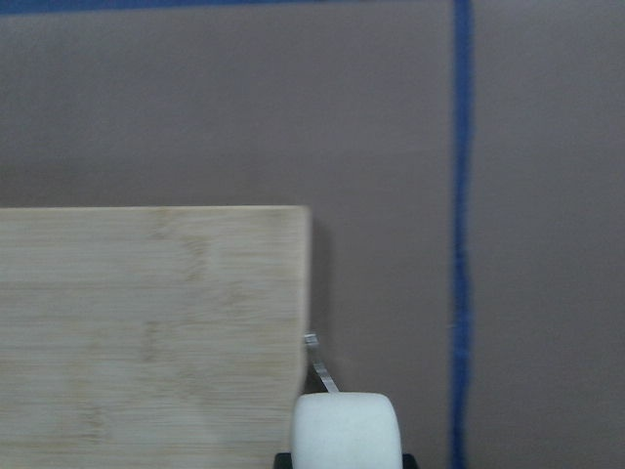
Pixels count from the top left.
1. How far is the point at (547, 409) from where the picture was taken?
about 22.6 centimeters
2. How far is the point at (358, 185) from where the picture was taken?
about 23.5 centimeters
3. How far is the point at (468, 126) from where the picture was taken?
about 23.5 centimeters
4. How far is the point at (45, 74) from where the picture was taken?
about 24.2 centimeters
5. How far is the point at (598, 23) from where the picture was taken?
about 23.5 centimeters
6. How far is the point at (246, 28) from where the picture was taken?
about 24.1 centimeters
